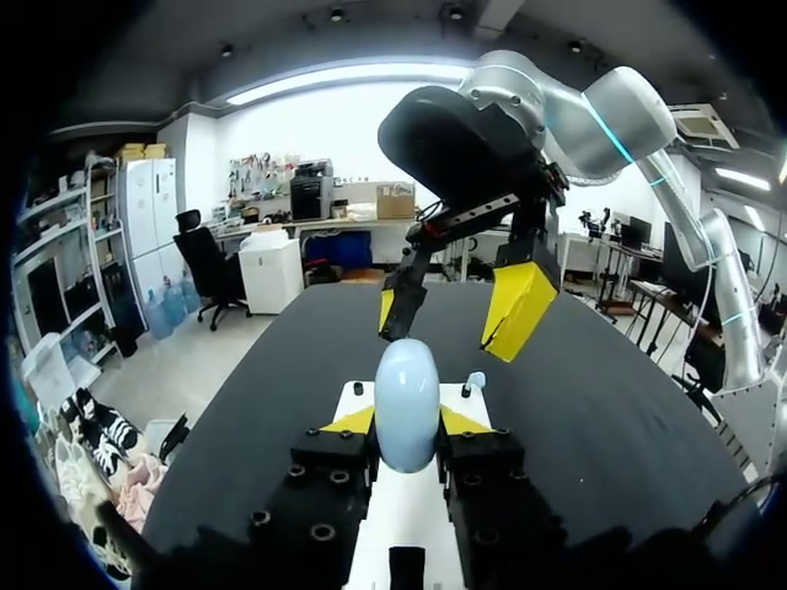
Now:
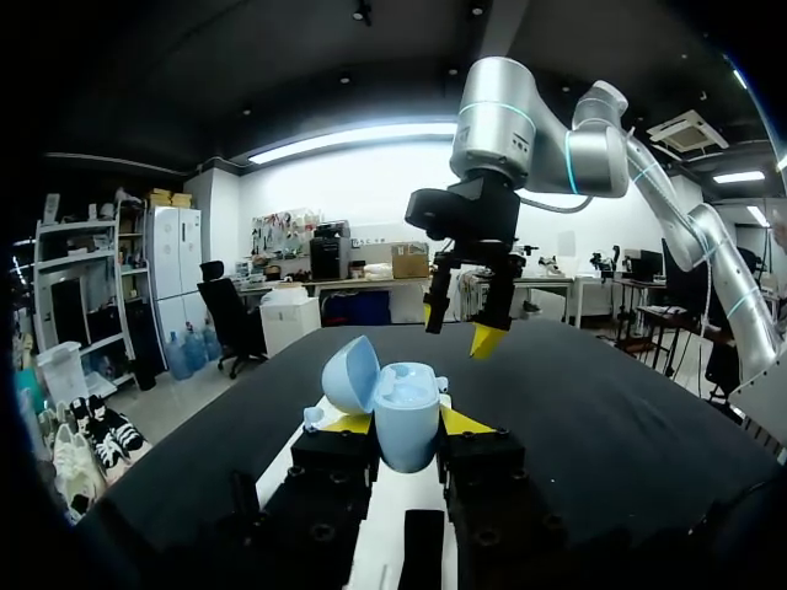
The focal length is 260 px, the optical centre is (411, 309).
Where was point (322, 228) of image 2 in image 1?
[304, 166]
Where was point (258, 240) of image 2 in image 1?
[236, 182]
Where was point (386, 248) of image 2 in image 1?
[371, 188]
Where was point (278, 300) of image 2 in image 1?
[258, 245]
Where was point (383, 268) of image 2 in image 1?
[366, 208]
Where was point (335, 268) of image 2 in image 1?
[316, 208]
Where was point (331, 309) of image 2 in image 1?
[311, 249]
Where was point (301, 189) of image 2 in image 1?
[282, 128]
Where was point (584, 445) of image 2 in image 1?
[602, 446]
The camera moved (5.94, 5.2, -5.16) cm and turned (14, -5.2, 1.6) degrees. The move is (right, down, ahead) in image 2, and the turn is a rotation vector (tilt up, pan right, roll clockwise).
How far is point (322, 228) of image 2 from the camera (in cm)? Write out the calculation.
Same point in image 1: (304, 166)
Lens distortion: too large to triangulate
Estimated depth: about 269.3 cm
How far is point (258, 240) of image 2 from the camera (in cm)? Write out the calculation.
Same point in image 1: (236, 182)
Lens distortion: too large to triangulate
Estimated depth: about 315.3 cm
